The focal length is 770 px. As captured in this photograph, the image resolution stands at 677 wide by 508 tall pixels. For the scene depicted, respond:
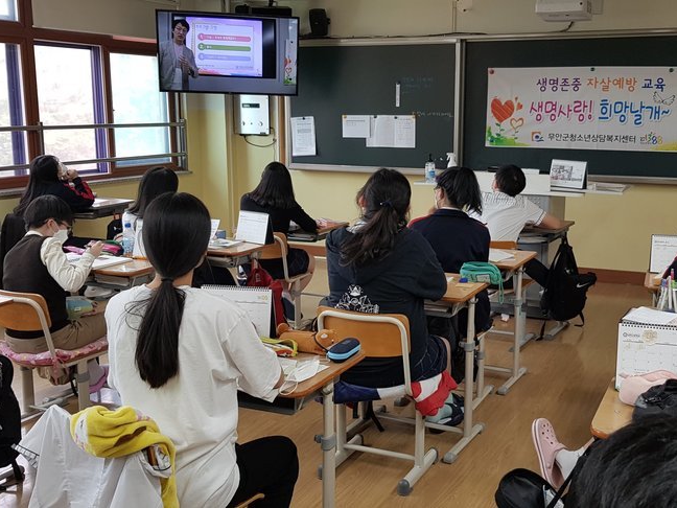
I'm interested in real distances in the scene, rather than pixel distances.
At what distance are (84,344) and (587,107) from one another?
15.6 feet

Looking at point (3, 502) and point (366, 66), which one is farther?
point (366, 66)

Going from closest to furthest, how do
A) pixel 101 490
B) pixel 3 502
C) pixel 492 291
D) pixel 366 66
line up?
pixel 101 490
pixel 3 502
pixel 492 291
pixel 366 66

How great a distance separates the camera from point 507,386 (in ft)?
14.3

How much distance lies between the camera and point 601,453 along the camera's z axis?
1.92 feet

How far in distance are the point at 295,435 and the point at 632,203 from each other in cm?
426

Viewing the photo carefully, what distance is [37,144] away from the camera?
6.68 metres

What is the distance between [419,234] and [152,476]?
164 cm

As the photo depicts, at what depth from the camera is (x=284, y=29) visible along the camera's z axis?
714 cm

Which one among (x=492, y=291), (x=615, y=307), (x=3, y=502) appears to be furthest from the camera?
(x=615, y=307)

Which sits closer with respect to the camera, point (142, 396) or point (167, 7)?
point (142, 396)

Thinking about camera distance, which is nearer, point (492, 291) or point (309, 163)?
point (492, 291)

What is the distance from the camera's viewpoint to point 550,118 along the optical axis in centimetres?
681

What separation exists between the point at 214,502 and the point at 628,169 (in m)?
5.54

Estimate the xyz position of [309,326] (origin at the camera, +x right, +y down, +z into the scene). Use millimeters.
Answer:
(-190, 487, 5212)

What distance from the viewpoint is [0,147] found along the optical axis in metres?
6.53

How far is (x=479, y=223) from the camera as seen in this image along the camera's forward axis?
401cm

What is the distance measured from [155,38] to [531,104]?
144 inches

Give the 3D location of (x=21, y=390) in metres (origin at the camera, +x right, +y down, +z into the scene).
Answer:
(-1.75, 0.75, 4.39)

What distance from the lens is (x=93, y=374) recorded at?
4126mm

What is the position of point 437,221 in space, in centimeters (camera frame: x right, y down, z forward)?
(51, -17, 396)

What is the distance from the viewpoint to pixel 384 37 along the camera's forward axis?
24.1 ft

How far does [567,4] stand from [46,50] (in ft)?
14.5
